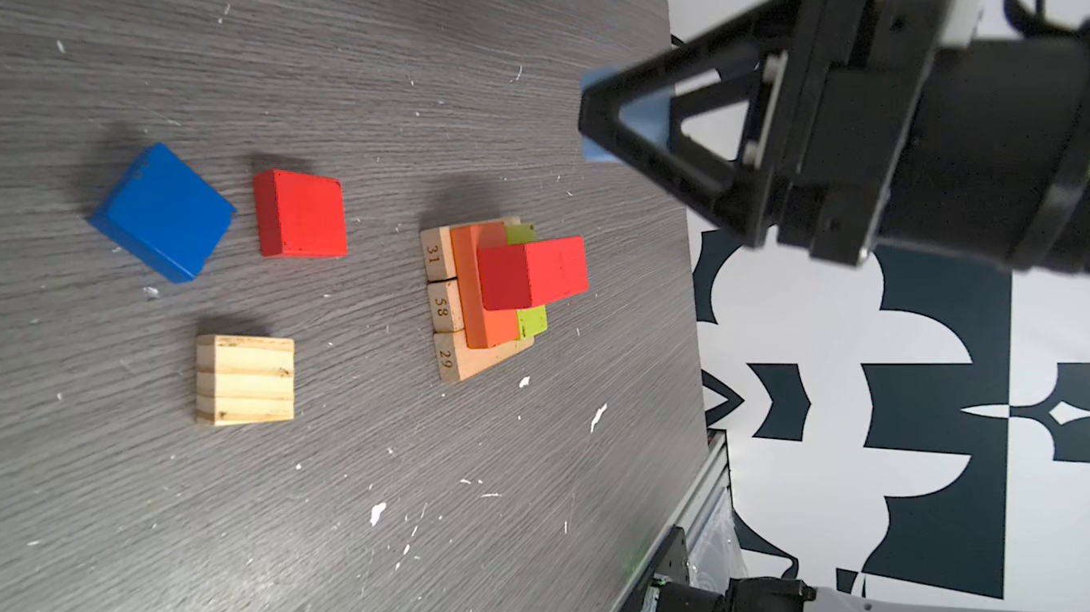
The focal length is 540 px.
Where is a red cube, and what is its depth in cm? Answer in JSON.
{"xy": [299, 202], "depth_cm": 20.8}
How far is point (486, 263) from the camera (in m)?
0.27
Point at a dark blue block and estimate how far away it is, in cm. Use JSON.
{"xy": [164, 212], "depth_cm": 17.0}
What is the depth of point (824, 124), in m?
0.14
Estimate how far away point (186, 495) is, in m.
0.19
